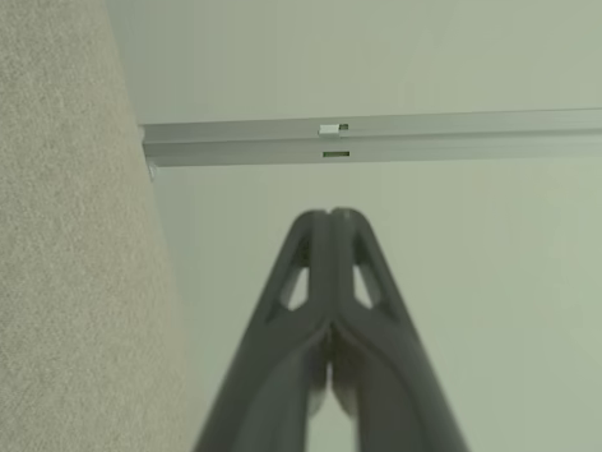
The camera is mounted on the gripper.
Q1. Guess how far the point at column 582, row 388 is from the lens.
A1. 95.9 centimetres from the camera.

Q2. Please report the distance between the lens and the point at column 9, row 250.
A2. Maybe 24.3 centimetres.

Q3. For this image, is the camera closer to the point at column 495, row 252 or not, when compared with the point at column 536, row 104?
A3. no

Q4. Estimate depth: the point at column 291, row 26.
A4. Around 66.8 centimetres.

Q5. How far back from the lens is the point at column 389, row 17?
A5. Around 65.6 centimetres.

Q6. What's the range from the camera to the point at column 73, row 119?
A6. Approximately 30.2 centimetres.

Q7. How far would I have to move to get from the point at column 582, row 388 to the point at column 495, row 252 in a straight line?
A7. About 30.8 centimetres, straight-line.

